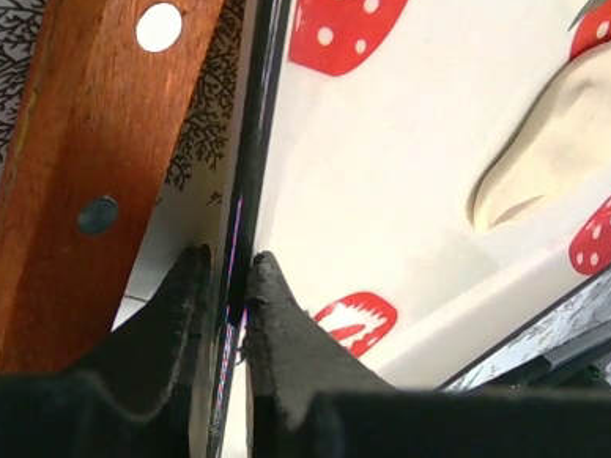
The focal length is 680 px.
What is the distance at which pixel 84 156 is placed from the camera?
0.093m

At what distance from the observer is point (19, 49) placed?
91 millimetres

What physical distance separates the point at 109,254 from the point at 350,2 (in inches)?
2.55

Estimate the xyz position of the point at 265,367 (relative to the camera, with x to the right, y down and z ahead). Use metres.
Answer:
(-0.005, 0.017, 0.084)

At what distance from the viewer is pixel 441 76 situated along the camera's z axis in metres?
0.165

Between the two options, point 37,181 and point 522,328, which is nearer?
point 37,181

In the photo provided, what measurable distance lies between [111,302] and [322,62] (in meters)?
0.061

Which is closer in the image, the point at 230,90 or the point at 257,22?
the point at 257,22

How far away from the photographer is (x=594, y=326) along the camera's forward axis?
571mm

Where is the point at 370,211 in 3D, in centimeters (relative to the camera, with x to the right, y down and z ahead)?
(1.7, -0.5, 18.5)

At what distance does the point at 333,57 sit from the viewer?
13.4 cm

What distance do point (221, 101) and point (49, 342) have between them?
0.172 feet

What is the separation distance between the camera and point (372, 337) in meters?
0.242

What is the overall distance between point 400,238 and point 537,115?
0.058 meters

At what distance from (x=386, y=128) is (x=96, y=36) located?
0.304ft

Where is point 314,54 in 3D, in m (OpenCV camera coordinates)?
(0.001, -0.034, 0.129)

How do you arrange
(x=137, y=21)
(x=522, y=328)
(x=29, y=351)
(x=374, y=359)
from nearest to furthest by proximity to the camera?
(x=137, y=21) < (x=29, y=351) < (x=374, y=359) < (x=522, y=328)

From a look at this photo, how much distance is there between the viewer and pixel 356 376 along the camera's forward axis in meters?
0.085

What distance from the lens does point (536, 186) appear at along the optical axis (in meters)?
0.246

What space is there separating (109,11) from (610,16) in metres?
0.174

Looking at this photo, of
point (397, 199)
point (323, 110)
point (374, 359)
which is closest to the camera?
point (323, 110)

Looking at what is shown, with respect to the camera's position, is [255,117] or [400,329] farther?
[400,329]

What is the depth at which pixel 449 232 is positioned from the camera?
0.748 feet
